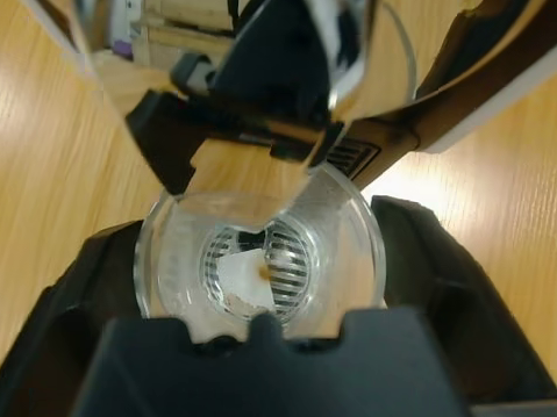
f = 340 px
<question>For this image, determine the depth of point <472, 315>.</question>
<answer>roughly 7.8 centimeters</answer>
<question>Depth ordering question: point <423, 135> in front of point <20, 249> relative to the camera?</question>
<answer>yes</answer>
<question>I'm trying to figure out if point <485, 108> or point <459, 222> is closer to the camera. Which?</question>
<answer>point <485, 108></answer>
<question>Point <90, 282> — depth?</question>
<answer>roughly 8.1 centimeters</answer>
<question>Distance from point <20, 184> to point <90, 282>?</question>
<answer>roughly 16.7 centimeters</answer>
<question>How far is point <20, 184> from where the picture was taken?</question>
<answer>roughly 20.3 centimeters</answer>
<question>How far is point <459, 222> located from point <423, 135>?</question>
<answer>roughly 14.7 centimeters</answer>
